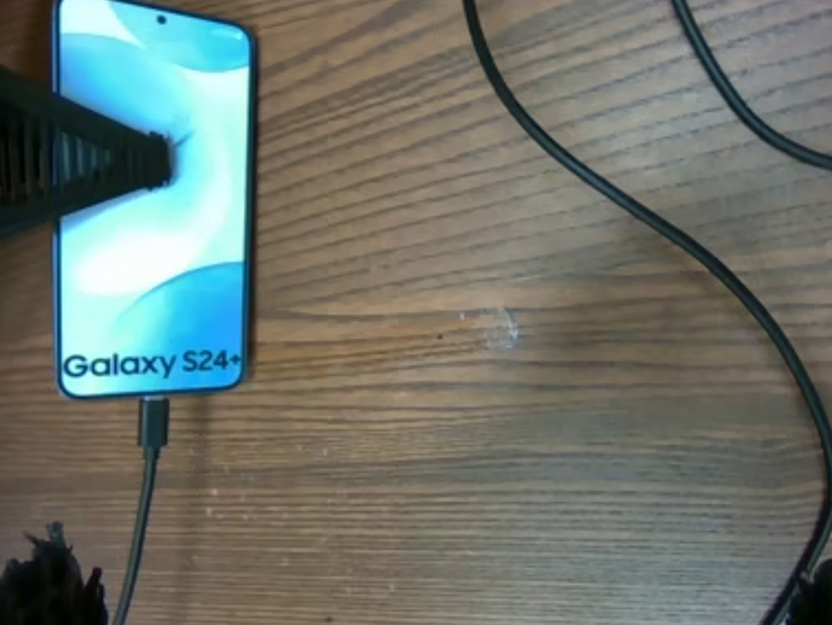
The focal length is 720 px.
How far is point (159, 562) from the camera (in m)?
0.36
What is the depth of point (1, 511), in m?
0.39
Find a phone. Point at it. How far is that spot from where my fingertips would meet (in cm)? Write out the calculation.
Where the fingertips would meet: pixel (460, 594), depth ≈ 9.5 cm
Phone: pixel (152, 62), depth ≈ 29.0 cm
Forward = object depth - fingertip depth = 29.0 - 9.5 = 19.5 cm
Right of the fingertips ≈ -12.6 cm
Down from the fingertips ≈ -14.5 cm
Straight-line distance = sqrt(forward^2 + right^2 + down^2) = sqrt(19.5^2 + (-12.6)^2 + (-14.5)^2) = 27.4 cm
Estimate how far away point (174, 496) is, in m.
0.35
